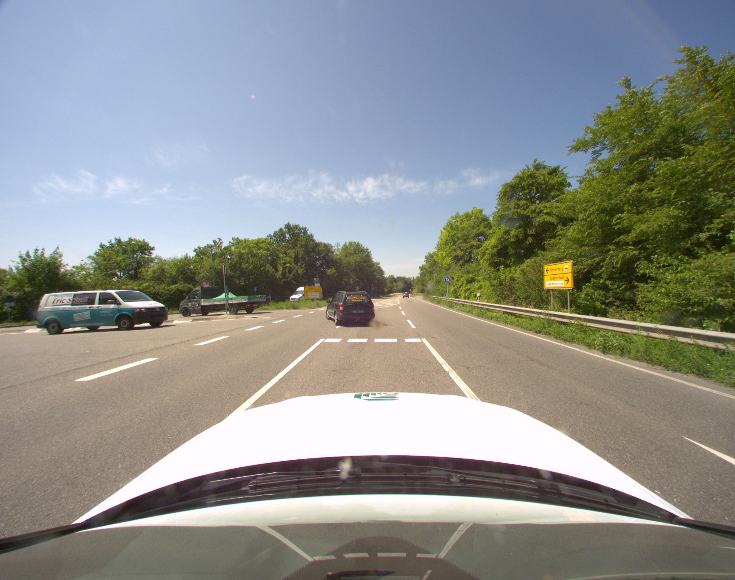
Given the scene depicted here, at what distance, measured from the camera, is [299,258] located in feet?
176

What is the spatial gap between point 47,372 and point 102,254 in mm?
39264

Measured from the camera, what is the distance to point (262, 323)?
13020 millimetres

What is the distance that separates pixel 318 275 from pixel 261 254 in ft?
48.0

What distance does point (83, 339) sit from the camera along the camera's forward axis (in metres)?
10.2

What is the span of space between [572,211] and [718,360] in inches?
326

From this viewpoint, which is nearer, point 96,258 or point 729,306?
point 729,306

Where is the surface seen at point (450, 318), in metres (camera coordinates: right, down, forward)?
(4.03, 1.55, 14.27)

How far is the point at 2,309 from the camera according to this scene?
26.6 metres

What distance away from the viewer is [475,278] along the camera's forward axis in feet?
89.5

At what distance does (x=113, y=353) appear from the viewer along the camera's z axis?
23.1 ft

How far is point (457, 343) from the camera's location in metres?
7.61

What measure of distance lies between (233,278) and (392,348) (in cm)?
3688

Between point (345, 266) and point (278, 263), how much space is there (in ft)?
84.2

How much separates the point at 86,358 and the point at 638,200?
16283mm

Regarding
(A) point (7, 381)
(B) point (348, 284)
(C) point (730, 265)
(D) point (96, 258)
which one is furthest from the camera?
(B) point (348, 284)

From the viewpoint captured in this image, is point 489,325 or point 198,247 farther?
point 198,247

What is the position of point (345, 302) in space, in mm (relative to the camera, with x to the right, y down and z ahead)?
(-1099, 576, 11287)

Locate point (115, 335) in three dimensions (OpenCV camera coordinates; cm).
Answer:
(-1021, 185, 1091)

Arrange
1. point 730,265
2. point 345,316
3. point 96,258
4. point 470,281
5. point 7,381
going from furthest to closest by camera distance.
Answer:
1. point 96,258
2. point 470,281
3. point 345,316
4. point 730,265
5. point 7,381

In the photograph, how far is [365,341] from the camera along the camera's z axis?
26.5ft

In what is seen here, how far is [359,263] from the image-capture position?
72854 mm

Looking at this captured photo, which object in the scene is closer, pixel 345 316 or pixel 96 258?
pixel 345 316
